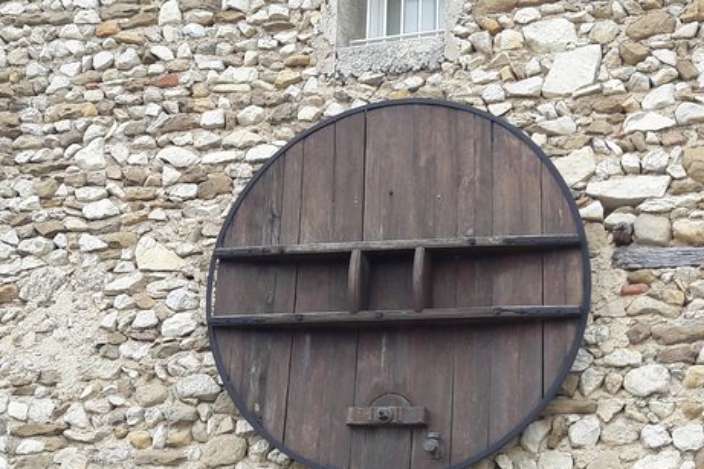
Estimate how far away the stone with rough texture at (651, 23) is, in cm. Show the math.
Edges: (626, 31), (674, 19)
Physical size ~ 18.0 cm
Size in pixels = sqrt((674 - 626)**2 + (31 - 19)**2) = 49 px
Focal length ~ 1060 px
Depth = focal length * physical size / size in pixels = 1060 * 18.0 / 49 = 389.4 cm
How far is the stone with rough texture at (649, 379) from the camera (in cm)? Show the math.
Edges: (623, 386), (670, 374)
Physical size ~ 16.0 cm
Size in pixels = sqrt((670 - 623)**2 + (386 - 374)**2) = 49 px
Depth = focal length * physical size / size in pixels = 1060 * 16.0 / 49 = 346.1 cm
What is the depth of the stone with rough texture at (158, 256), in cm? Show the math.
Edges: (136, 243), (180, 269)
Physical size ~ 19.8 cm
Size in pixels = sqrt((180 - 136)**2 + (269 - 243)**2) = 51 px
Depth = focal length * physical size / size in pixels = 1060 * 19.8 / 51 = 411.5 cm
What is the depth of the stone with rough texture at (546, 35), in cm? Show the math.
Edges: (524, 39), (575, 31)
Physical size ~ 19.3 cm
Size in pixels = sqrt((575 - 524)**2 + (39 - 31)**2) = 52 px
Depth = focal length * physical size / size in pixels = 1060 * 19.3 / 52 = 393.4 cm
